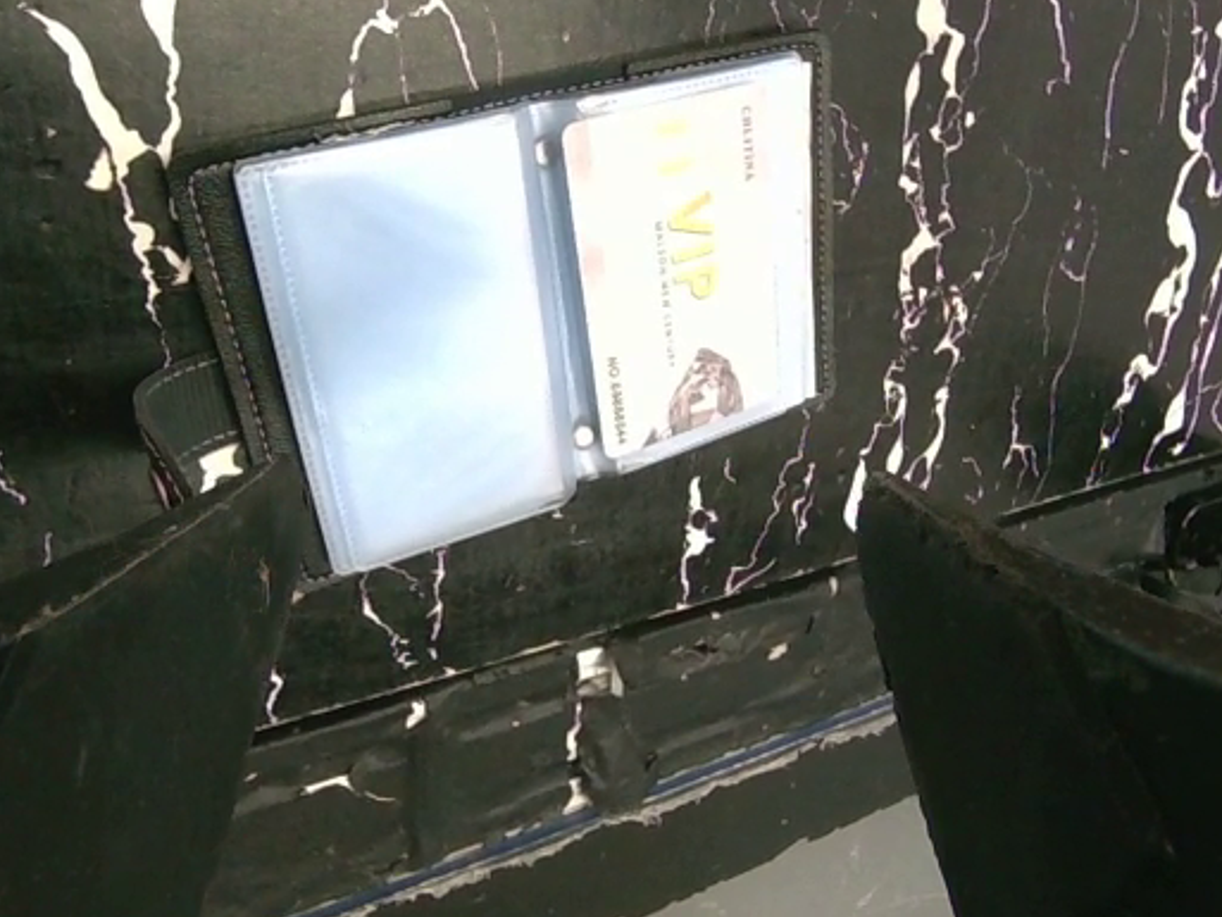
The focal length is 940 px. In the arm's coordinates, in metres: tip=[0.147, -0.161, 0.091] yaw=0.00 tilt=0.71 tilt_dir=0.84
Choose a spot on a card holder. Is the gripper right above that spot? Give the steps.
Card holder: at (491, 308)
Where the gripper would land: (430, 353)
Error right in the image ≈ 0.014 m
Error up in the image ≈ 0.008 m
Image right, in the arm's axes = (cos(yaw), sin(yaw)) = (cos(0.00), sin(0.00)) = (1.000, 0.000)
Image up, in the arm's axes = (-sin(yaw), cos(yaw)) = (0.000, 1.000)
Move = error right * image right + error up * image up = 0.014 * (1.000, 0.000) + 0.008 * (0.000, 1.000) = (0.014, 0.008) m
New position = tip + move = (0.147, -0.161) + (0.014, 0.008) = (0.161, -0.153) m
Distance to move = sqrt(0.014^2 + 0.008^2) = 0.016 m
Lined up (within 0.02 m)? 0.016 < 0.02, so yes
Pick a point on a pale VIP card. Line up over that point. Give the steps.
Pale VIP card: at (670, 201)
Where the gripper would land: (430, 353)
Error right in the image ≈ 0.061 m
Error up in the image ≈ 0.028 m
Image right, in the arm's axes = (cos(yaw), sin(yaw)) = (cos(0.00), sin(0.00)) = (1.000, 0.000)
Image up, in the arm's axes = (-sin(yaw), cos(yaw)) = (0.000, 1.000)
Move = error right * image right + error up * image up = 0.061 * (1.000, 0.000) + 0.028 * (0.000, 1.000) = (0.061, 0.028) m
New position = tip + move = (0.147, -0.161) + (0.061, 0.028) = (0.208, -0.133) m
Distance to move = sqrt(0.061^2 + 0.028^2) = 0.067 m
Lined up before the move (within 0.02 m)? 0.067 >= 0.02, so no
